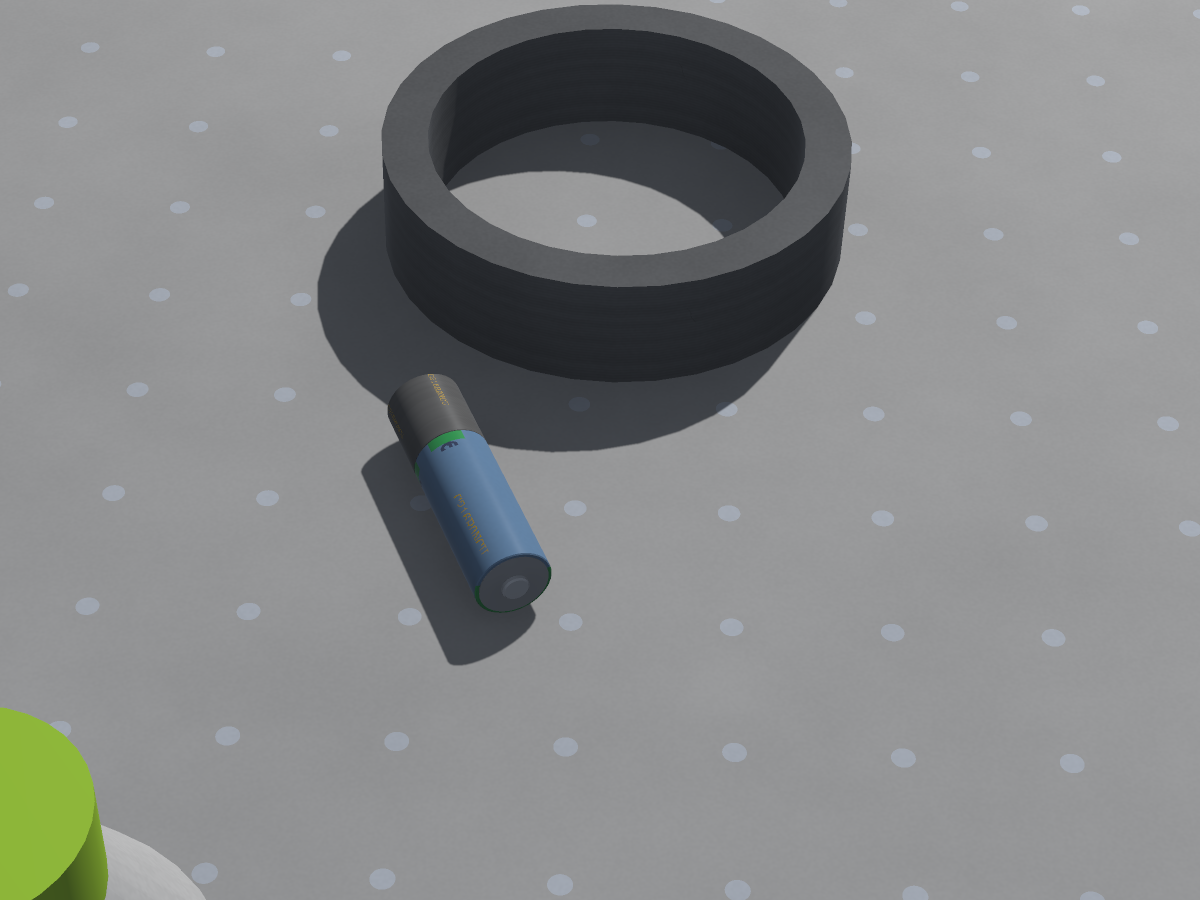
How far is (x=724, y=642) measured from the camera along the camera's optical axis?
17.13 inches

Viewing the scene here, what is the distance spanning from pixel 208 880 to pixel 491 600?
72mm

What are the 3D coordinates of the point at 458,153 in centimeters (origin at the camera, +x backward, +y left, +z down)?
(-52.8, 3.0, -6.3)

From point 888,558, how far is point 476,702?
0.267 ft

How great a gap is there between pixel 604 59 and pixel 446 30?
5.2 cm

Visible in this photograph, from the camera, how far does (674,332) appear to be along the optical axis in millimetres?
477

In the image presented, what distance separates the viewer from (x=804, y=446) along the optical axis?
18.57 inches

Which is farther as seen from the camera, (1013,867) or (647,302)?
(647,302)

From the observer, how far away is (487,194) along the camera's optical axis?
0.525 m

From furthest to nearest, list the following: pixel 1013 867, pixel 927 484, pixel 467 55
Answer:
pixel 467 55 → pixel 927 484 → pixel 1013 867

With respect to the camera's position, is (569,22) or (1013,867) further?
(569,22)

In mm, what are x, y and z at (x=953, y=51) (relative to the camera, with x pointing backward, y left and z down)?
(-568, -81, -91)

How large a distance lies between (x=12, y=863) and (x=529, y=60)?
0.990 ft

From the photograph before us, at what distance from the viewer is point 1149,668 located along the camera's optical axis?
1.421 feet

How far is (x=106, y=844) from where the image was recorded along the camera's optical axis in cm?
28.1

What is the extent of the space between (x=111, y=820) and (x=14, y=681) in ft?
0.117

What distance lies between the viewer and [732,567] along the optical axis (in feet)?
1.471

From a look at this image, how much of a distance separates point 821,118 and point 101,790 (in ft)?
0.665

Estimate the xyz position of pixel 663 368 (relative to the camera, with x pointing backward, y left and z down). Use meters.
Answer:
(-0.482, -0.012, -0.016)

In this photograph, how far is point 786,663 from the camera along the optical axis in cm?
43.2

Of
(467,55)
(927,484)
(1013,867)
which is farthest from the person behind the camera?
(467,55)

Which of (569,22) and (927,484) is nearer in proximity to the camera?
(927,484)

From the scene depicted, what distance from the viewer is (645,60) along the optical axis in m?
0.533
